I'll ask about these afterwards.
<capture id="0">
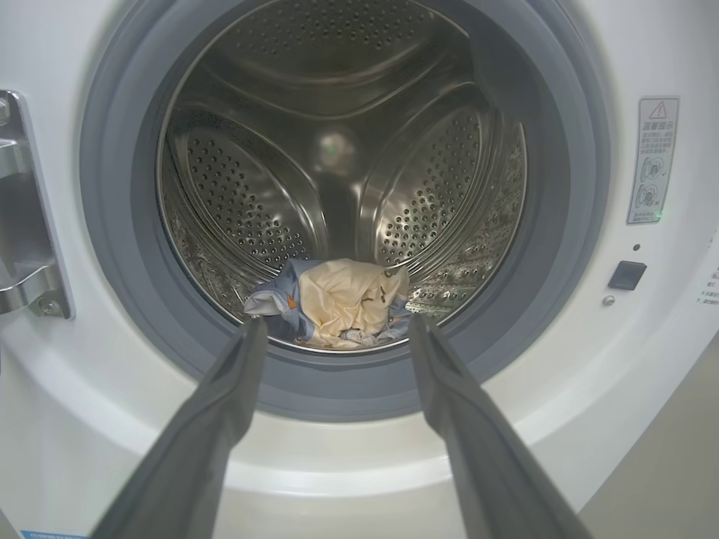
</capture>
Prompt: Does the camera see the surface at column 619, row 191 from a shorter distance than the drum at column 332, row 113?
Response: yes

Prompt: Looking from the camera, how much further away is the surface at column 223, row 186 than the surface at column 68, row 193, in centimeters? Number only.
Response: 31.8

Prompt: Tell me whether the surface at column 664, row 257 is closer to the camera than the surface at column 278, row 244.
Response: yes

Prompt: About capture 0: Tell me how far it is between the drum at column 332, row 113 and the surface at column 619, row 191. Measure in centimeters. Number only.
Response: 33.2

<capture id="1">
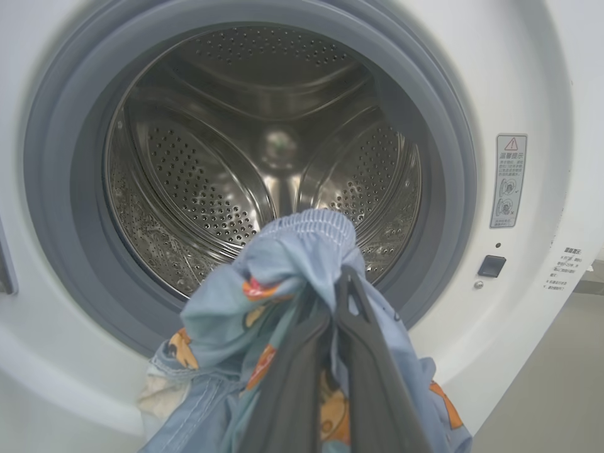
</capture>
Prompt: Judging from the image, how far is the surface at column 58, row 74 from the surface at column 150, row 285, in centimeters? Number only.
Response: 19.2

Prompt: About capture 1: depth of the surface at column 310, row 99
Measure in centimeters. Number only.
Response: 44.9

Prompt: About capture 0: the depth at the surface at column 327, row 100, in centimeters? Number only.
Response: 44.2

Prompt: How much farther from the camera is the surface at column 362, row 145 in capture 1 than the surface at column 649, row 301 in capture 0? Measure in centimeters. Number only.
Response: 25.0

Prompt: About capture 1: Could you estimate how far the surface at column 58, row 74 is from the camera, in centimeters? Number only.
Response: 17.7

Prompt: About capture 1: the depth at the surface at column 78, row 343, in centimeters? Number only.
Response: 26.5

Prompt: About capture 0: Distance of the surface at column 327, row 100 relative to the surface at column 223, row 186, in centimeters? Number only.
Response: 18.9

